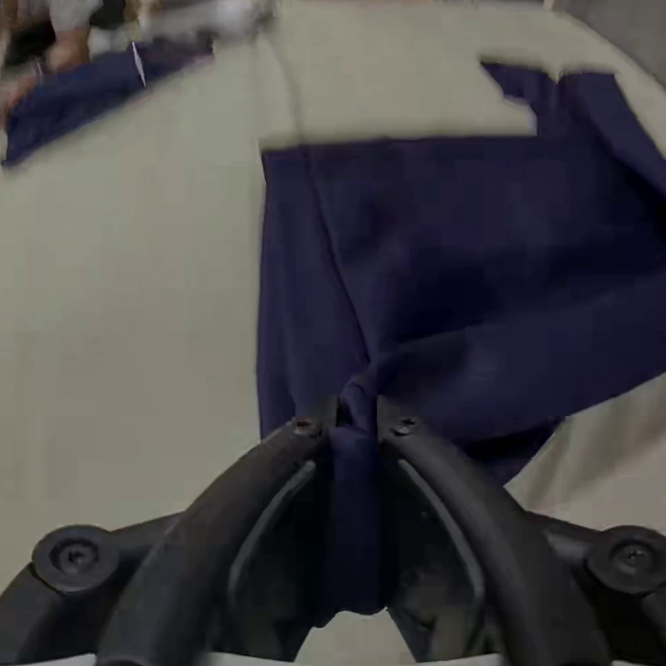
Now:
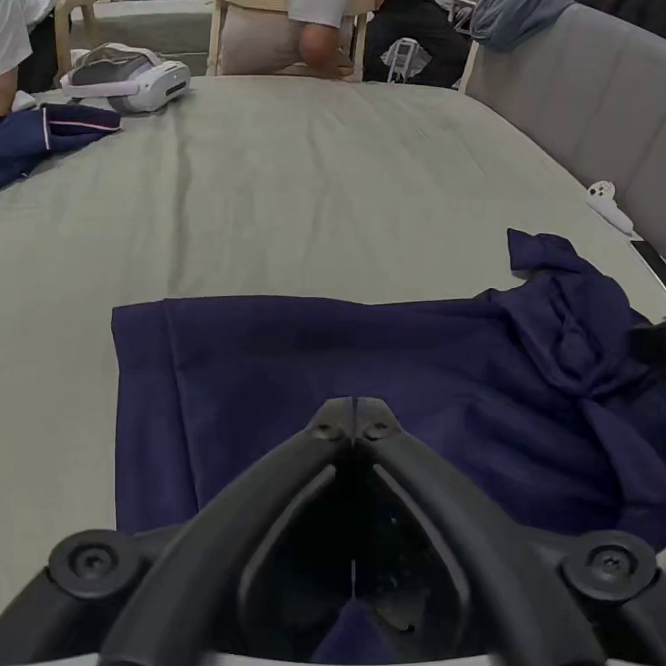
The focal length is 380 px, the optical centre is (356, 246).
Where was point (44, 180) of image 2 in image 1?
[144, 111]
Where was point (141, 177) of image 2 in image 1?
[249, 97]
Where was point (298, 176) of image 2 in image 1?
[410, 88]
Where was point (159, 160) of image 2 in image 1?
[264, 81]
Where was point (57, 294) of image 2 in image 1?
[182, 214]
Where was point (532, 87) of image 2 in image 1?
[621, 5]
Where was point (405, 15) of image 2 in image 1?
out of view
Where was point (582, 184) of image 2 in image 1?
out of view
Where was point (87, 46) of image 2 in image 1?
out of view
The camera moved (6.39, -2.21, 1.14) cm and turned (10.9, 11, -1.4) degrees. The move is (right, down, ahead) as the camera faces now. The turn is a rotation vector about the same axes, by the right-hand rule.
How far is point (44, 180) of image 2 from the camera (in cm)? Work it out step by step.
In image 1: (144, 111)
Lens distortion: too large to triangulate
Estimated depth ≈ 43.6 cm
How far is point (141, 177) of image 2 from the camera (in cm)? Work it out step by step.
In image 1: (249, 97)
Lens distortion: too large to triangulate
Estimated depth ≈ 48.3 cm
